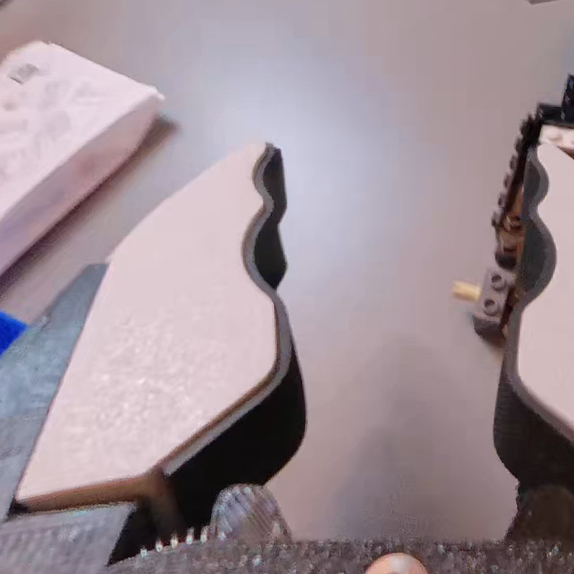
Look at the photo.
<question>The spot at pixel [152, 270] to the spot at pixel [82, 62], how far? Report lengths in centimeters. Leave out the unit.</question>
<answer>21.8</answer>
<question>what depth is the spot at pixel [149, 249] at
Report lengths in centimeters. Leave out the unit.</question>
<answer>9.9</answer>
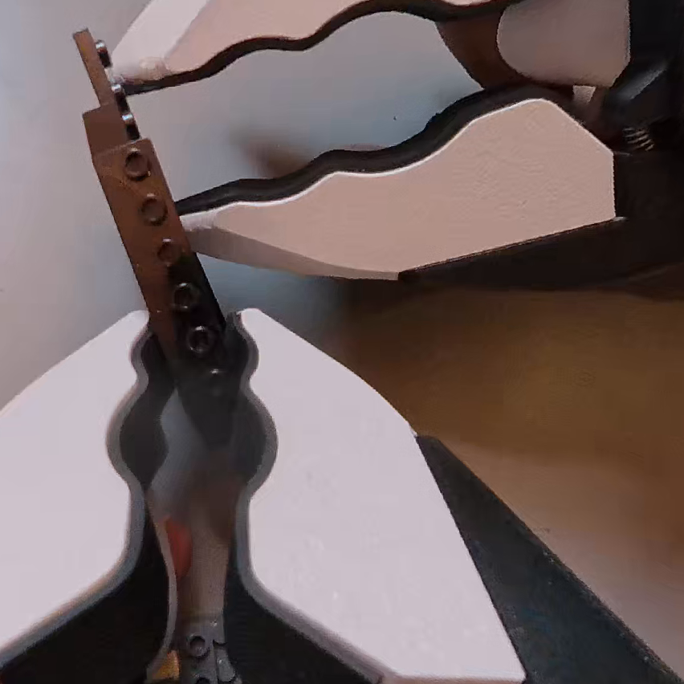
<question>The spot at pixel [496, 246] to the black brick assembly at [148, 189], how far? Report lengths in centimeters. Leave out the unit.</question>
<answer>7.0</answer>
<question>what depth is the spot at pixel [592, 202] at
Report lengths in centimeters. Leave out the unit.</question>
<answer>13.8</answer>
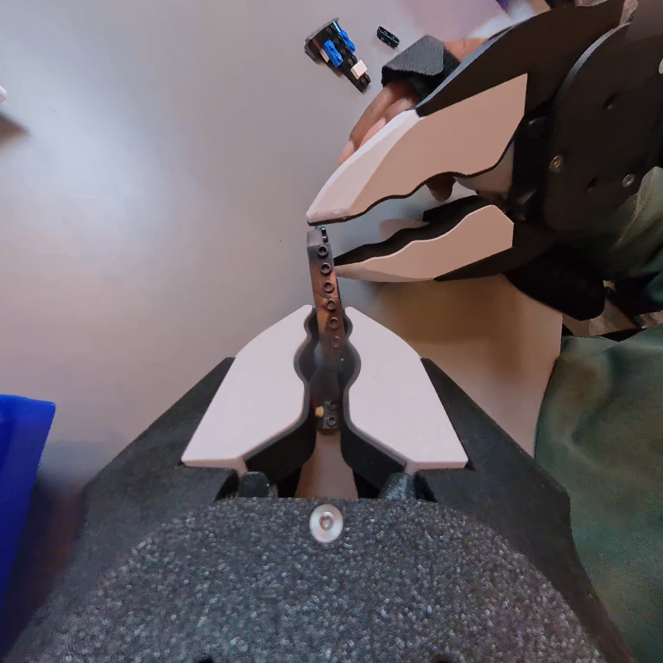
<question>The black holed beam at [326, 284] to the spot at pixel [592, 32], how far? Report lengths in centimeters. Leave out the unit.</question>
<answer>12.6</answer>
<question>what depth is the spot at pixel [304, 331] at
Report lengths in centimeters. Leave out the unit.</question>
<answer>10.7</answer>
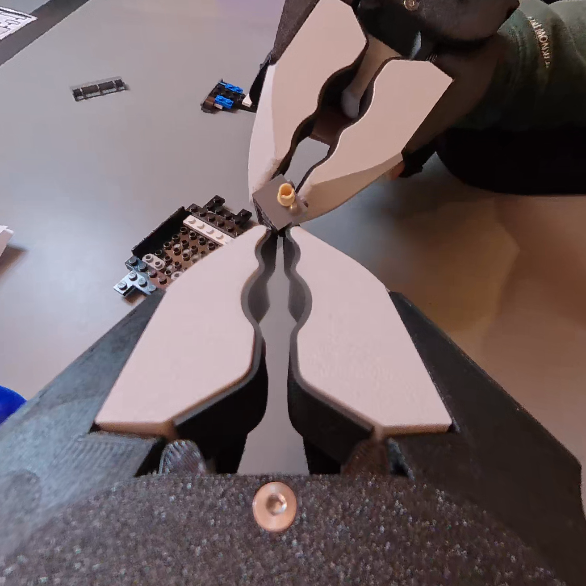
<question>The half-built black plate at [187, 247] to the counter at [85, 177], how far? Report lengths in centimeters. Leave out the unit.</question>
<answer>11.0</answer>
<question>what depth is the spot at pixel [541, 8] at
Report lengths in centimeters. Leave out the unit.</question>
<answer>23.5</answer>
